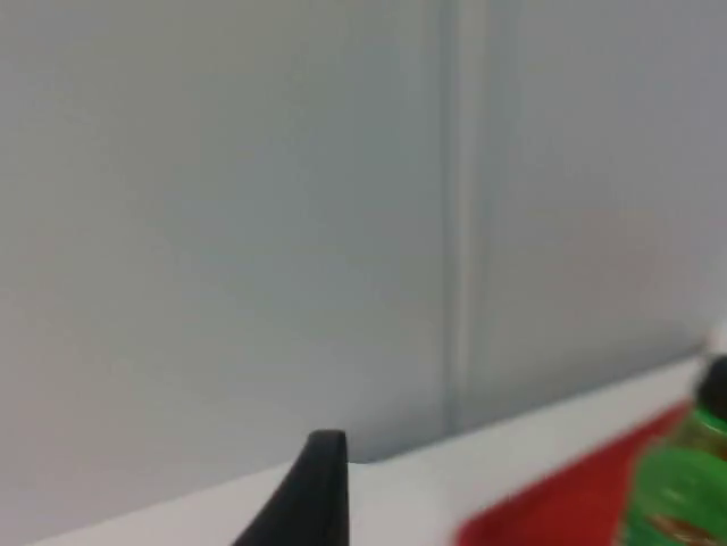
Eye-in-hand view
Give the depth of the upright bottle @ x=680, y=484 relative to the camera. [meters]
around 0.319 m
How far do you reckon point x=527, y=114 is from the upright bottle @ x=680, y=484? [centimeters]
around 24.3 cm
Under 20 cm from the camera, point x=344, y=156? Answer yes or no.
no
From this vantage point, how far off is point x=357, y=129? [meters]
around 0.407 m
